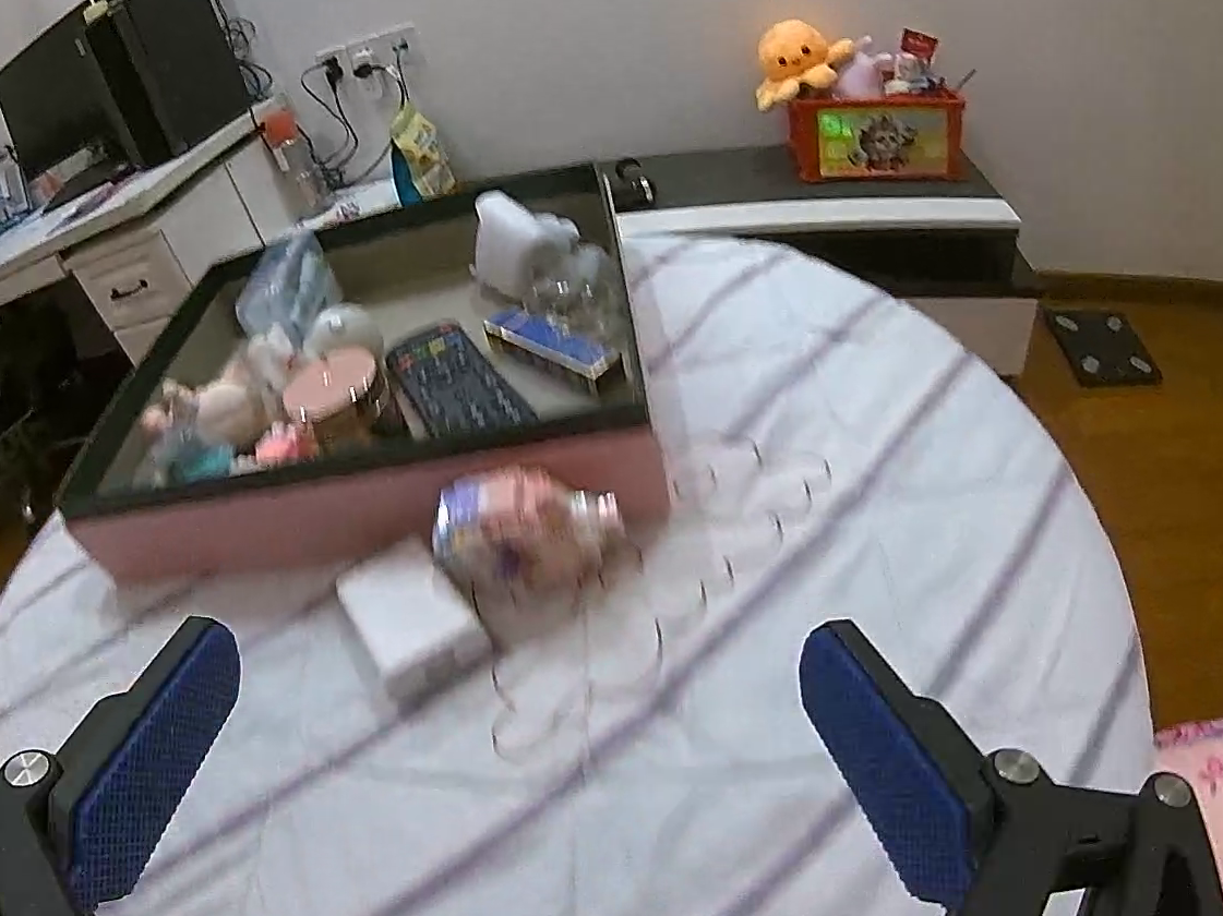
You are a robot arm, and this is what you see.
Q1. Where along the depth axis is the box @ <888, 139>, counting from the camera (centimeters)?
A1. 96.7 cm

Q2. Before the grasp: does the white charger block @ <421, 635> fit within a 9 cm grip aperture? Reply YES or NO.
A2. YES

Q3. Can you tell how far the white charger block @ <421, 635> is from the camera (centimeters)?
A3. 21.7 cm

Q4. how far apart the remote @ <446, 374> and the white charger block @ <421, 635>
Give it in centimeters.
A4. 14.3 cm

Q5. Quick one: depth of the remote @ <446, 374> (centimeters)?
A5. 32.3 cm

